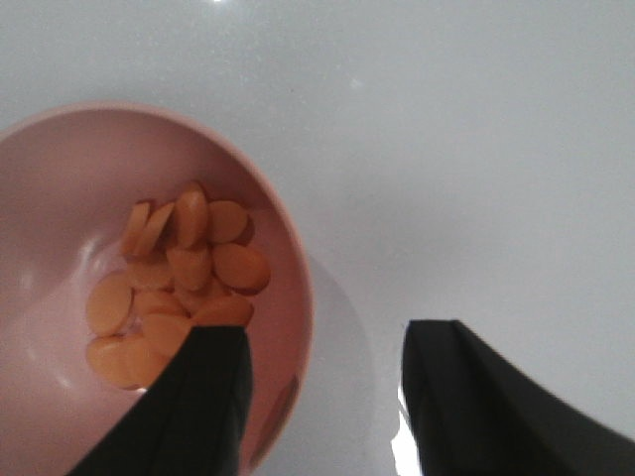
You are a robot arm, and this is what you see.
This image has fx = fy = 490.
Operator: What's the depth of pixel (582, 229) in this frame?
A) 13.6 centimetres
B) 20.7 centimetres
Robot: B) 20.7 centimetres
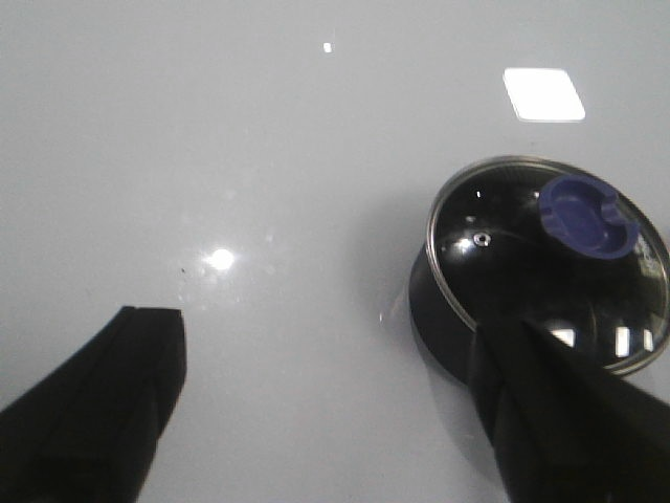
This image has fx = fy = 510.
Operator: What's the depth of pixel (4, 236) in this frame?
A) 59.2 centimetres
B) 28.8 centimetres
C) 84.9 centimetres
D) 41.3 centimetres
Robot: D) 41.3 centimetres
